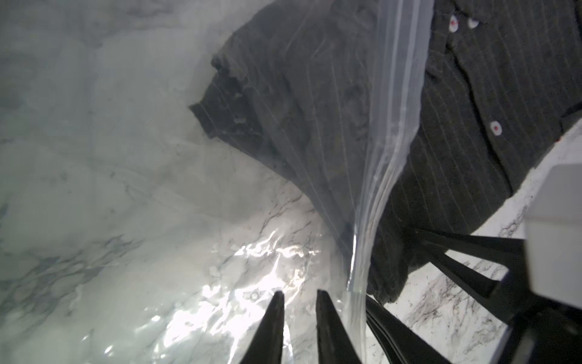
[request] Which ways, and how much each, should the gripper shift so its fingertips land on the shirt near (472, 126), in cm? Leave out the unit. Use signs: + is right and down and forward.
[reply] (14.5, -5.3, 10.9)
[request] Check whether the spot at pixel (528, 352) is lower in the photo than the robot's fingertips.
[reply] yes
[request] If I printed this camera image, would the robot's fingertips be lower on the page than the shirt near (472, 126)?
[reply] yes
